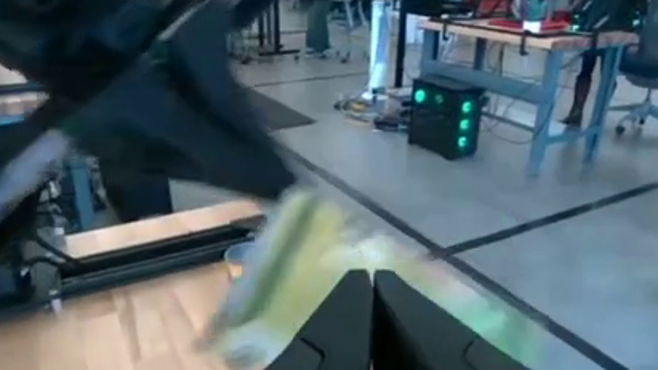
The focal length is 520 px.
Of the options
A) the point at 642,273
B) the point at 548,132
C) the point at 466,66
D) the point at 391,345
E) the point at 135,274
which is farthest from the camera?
the point at 466,66

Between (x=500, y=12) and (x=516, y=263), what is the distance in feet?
7.038

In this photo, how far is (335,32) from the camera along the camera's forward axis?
5.946m

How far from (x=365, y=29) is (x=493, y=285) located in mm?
4244

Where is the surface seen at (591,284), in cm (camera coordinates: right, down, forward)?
(113.6, 43.0, 223.6)

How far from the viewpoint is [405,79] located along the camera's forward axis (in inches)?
188.77

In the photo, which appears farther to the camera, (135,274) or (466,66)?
(466,66)

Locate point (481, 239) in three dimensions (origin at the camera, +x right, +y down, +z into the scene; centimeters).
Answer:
(76.4, 27.5, 261.4)

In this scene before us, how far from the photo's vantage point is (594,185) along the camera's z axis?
3274 mm

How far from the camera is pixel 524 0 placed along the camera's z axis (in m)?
3.527

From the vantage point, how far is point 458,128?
11.880ft

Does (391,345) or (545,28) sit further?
(545,28)

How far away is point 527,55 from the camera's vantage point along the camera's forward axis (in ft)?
12.580

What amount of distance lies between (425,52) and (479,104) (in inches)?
31.30

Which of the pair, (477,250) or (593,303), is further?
(477,250)

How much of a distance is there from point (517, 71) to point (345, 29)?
2.574m

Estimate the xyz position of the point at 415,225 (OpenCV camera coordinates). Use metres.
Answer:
(0.460, 0.215, 2.772)

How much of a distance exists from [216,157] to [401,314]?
12.3 cm

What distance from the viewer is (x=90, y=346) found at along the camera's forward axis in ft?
1.947

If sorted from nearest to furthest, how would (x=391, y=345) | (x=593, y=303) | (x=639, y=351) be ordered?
(x=391, y=345) < (x=639, y=351) < (x=593, y=303)

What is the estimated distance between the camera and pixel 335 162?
3.663 meters

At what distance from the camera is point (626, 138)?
4.134 m

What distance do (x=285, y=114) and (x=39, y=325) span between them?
4134 millimetres
